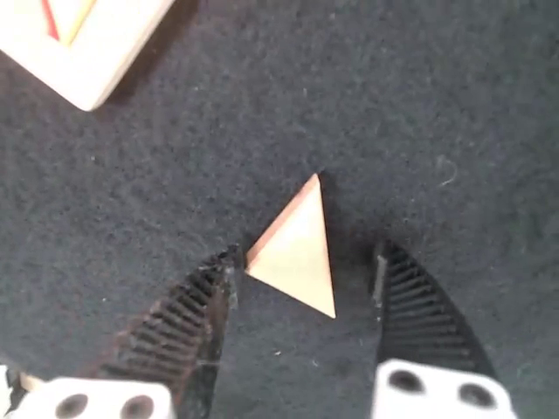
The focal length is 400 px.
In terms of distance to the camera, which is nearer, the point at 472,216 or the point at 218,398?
the point at 472,216

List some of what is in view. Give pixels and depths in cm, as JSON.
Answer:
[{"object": "small pale wooden triangle", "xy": [297, 253], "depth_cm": 11.7}]

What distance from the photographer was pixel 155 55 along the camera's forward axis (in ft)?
0.317

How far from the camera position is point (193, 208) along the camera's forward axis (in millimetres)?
116

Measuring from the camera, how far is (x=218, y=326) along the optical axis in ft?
0.331

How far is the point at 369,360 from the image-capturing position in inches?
5.69

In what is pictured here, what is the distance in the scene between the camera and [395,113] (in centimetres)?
10.0

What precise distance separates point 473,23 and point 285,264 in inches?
3.05

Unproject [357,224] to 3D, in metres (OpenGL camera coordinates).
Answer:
(0.025, -0.006, -0.117)

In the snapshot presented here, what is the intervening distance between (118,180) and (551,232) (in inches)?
4.93

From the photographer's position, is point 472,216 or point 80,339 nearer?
point 472,216

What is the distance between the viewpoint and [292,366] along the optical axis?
148 millimetres

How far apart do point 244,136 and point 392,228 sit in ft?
0.166

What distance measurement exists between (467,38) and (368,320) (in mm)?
90

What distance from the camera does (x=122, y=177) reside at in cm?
11.3

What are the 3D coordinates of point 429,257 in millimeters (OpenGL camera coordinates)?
(47, -16, -121)

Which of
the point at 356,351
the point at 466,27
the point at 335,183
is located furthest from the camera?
the point at 356,351

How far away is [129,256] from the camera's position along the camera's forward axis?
12.5 cm
